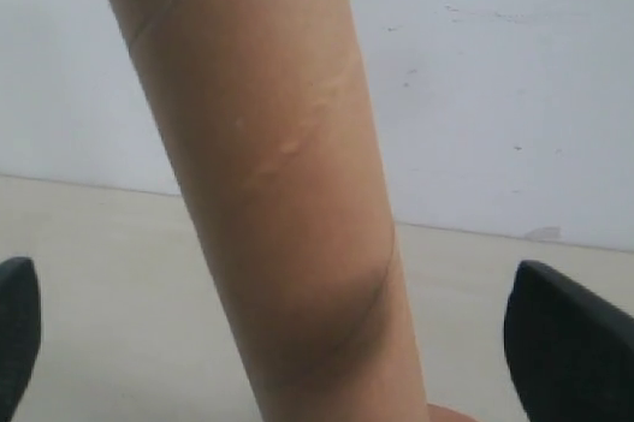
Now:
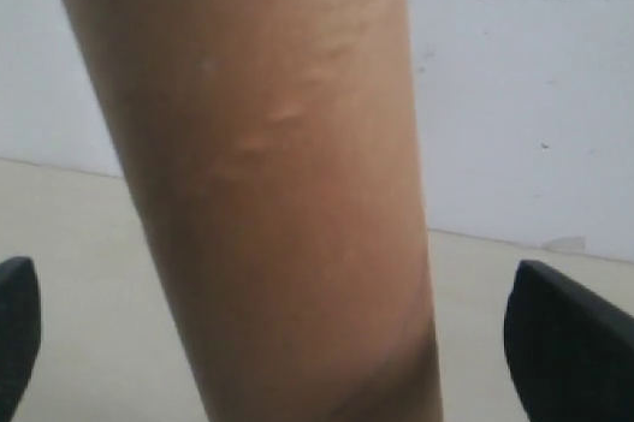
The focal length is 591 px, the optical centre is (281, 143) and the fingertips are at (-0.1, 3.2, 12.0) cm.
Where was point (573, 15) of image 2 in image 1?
[533, 34]
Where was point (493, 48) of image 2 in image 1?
[466, 64]
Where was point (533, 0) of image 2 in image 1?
[498, 23]
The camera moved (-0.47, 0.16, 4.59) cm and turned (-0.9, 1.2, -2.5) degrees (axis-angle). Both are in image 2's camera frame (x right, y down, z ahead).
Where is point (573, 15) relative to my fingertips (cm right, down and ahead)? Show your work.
Same point in image 1: (533, 34)
Lens distortion: small
Corrected for the turn = (533, 34) rotated by (0.9, -1.2, 2.5) degrees = (524, 36)
Parallax in x = 524 - 573 = -49 px
Pixels from centre = 524 - 281 = 243 px
Depth = (focal length × move right - pixels from centre × move ahead) / parallax = (591 × (-0.47) - 243 × 4.59) / (-49) = (-277.77 - 1115.37) / (-49) = -1393.14 / (-49) = 28.4 cm
Right of the camera = (x - centre x) × depth / focal length = (573 - 281) × 28.4 / 591 = 14.0 cm
Down from the camera = (y - centre y) × depth / focal length = (15 - 143) × 28.4 / 591 = -6.2 cm
From the fingertips = (right, down, depth) - fingertips = (14.0, -6.2, 28.4) - (-0.1, 3.2, 12.0) = (14.1, -9.4, 16.4) cm
Between the fingers? no
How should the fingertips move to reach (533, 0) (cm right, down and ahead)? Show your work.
Same point in image 1: (498, 23)
Lens distortion: small
Corrected for the turn = (498, 23) rotated by (0.9, -1.2, 2.5) degrees = (490, 24)
Parallax in x = 490 - 533 = -43 px
Pixels from centre = 490 - 281 = 209 px
Depth = (focal length × move right - pixels from centre × move ahead) / parallax = (591 × (-0.47) - 209 × 4.59) / (-43) = (-277.77 - 959.31) / (-43) = -1237.08 / (-43) = 28.8 cm
Right of the camera = (x - centre x) × depth / focal length = (533 - 281) × 28.8 / 591 = 12.3 cm
Down from the camera = (y - centre y) × depth / focal length = (0 - 143) × 28.8 / 591 = -7.0 cm
From the fingertips = (right, down, depth) - fingertips = (12.3, -7.0, 28.8) - (-0.1, 3.2, 12.0) = (12.4, -10.2, 16.8) cm
Between the fingers? no
